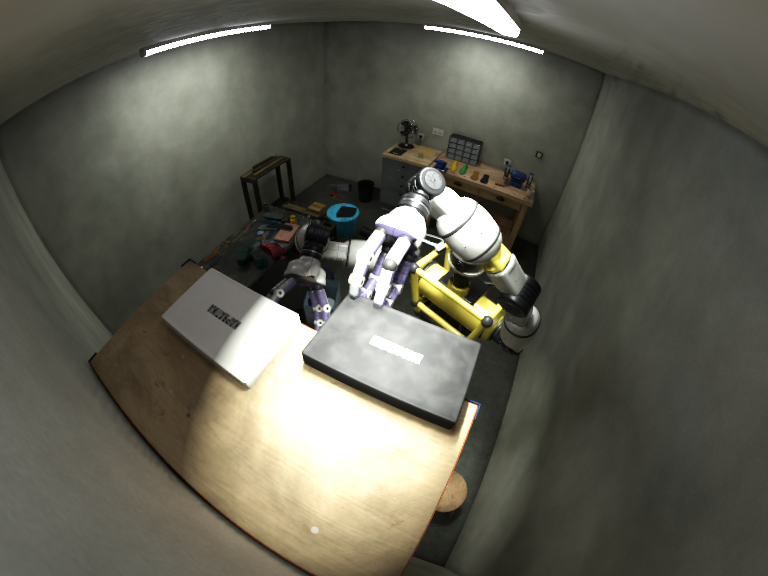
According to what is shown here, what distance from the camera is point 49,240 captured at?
4.375 feet

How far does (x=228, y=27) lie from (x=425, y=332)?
2.542 m

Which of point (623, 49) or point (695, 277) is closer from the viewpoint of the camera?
point (623, 49)

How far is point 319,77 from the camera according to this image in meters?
3.526

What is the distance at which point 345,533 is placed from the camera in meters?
0.406

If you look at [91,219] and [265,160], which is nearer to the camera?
[91,219]

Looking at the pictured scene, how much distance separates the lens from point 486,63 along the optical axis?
8.745 feet

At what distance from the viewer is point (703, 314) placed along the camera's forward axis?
541 millimetres

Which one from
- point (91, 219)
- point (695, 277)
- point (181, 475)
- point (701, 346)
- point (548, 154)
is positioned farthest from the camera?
point (548, 154)

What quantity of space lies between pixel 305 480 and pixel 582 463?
1.063 metres

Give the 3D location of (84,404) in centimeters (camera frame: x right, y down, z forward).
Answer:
(-50.5, 19.6, 31.3)

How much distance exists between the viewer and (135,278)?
2.316 metres

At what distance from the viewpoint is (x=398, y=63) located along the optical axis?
3.093m

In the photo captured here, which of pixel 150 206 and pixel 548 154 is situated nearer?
pixel 150 206

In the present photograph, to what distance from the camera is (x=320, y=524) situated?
1.354 feet

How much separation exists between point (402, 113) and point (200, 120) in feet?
8.129

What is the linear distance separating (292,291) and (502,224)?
2.722 meters

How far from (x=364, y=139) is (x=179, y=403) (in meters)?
4.296

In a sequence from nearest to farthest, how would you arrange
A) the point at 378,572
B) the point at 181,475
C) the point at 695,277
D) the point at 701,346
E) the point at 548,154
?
the point at 378,572, the point at 181,475, the point at 701,346, the point at 695,277, the point at 548,154

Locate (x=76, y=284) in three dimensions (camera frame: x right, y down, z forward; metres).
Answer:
(-2.641, -0.030, 1.687)

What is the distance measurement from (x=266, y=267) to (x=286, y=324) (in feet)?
6.542

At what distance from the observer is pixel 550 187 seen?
3.312m

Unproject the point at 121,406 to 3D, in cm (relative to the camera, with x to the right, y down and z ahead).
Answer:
(-61.0, 27.5, 49.0)
